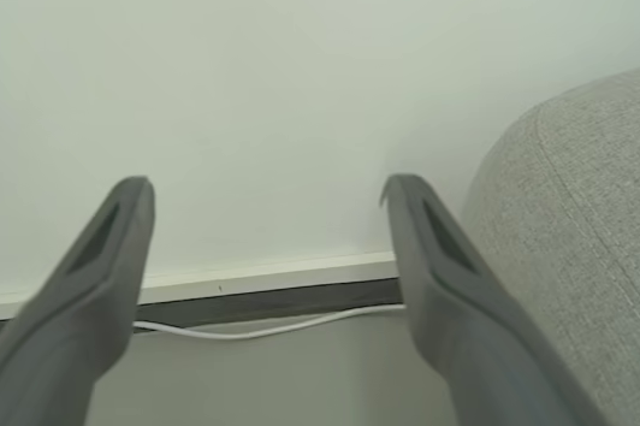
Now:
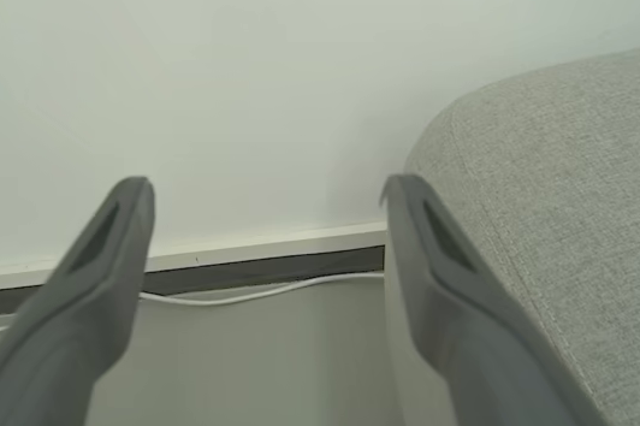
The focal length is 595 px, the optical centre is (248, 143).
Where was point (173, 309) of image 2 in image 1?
[195, 343]
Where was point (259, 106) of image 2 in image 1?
[291, 116]
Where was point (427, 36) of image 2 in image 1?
[485, 35]
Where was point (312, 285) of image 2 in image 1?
[348, 317]
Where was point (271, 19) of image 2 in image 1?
[306, 17]
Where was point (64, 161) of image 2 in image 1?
[74, 179]
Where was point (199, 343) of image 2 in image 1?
[223, 382]
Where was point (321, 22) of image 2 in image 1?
[364, 20]
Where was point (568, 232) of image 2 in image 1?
out of view
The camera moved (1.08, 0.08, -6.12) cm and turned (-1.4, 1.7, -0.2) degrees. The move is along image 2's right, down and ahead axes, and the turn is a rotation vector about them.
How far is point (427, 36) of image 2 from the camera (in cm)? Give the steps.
Same point in image 1: (485, 35)
Lens distortion: small
Corrected for the turn = (485, 35) rotated by (1.4, -1.7, 0.2) degrees = (466, 22)
Shift in x = 466 - 427 = 39 px
Pixels from centre = 466 - 248 = 218 px
Depth = (focal length · move right - pixels from centre · move ahead) / shift = (595 · 1.08 - 218 · (-6.12)) / 39 = (642.6 - (-1334.16)) / 39 = 1976.76 / 39 = 50.7 cm
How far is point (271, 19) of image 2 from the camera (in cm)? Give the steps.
Same point in image 1: (306, 17)
Lens distortion: small
Corrected for the turn = (306, 17) rotated by (1.4, -1.7, 0.2) degrees = (289, 2)
Shift in x = 289 - 271 = 18 px
Pixels from centre = 289 - 248 = 41 px
Depth = (focal length · move right - pixels from centre · move ahead) / shift = (595 · 1.08 - 41 · (-6.12)) / 18 = (642.6 - (-250.92)) / 18 = 893.52 / 18 = 49.6 cm
